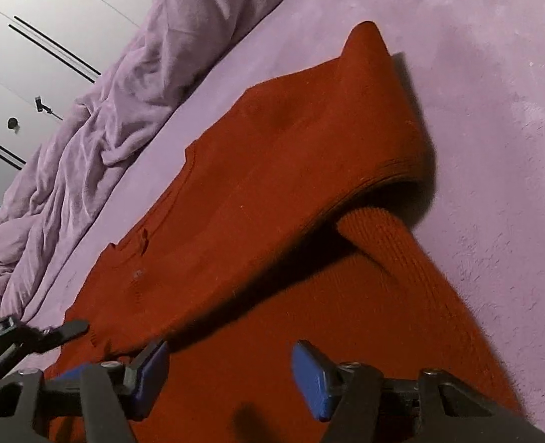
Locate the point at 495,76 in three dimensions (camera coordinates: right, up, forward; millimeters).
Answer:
(123, 82, 169)

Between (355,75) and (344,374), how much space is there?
0.533ft

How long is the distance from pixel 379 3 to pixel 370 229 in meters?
0.288

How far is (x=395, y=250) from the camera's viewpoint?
0.140 metres

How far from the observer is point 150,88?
659 mm

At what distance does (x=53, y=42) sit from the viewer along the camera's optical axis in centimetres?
175.6

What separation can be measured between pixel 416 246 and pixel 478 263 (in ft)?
0.087

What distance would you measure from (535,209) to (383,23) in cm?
24.2

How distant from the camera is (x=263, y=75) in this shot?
428mm

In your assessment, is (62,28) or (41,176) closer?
(41,176)

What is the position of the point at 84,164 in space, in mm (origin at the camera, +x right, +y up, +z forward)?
(-403, 132, 736)

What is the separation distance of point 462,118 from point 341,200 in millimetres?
87

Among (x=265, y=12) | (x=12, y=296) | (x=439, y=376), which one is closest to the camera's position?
(x=439, y=376)

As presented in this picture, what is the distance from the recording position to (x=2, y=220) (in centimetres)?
97.2

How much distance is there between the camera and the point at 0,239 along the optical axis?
36.13 inches

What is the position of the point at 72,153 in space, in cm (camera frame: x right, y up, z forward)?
(-44.5, 16.5, 75.5)

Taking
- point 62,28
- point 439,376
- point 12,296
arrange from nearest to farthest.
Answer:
point 439,376, point 12,296, point 62,28

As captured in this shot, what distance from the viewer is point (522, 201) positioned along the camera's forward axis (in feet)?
0.415

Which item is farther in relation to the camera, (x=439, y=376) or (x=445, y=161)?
(x=445, y=161)

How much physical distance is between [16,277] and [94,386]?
99.6 cm

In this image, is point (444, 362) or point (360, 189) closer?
point (444, 362)

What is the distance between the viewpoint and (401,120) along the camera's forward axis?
175mm

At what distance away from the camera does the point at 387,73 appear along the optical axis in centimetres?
19.9
